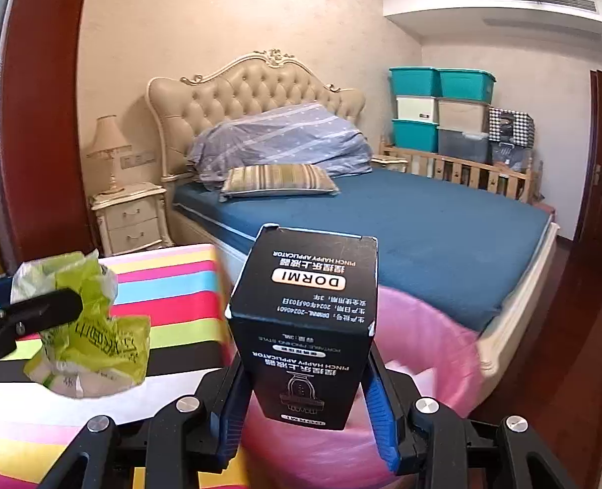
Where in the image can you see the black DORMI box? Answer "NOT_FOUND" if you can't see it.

(x=305, y=322)

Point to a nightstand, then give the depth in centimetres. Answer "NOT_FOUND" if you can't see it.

(x=132, y=218), 162 centimeters

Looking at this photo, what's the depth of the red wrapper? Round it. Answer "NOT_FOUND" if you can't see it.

NOT_FOUND

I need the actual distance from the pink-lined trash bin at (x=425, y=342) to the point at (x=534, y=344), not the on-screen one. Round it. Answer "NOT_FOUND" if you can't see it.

They're about 152 centimeters apart.

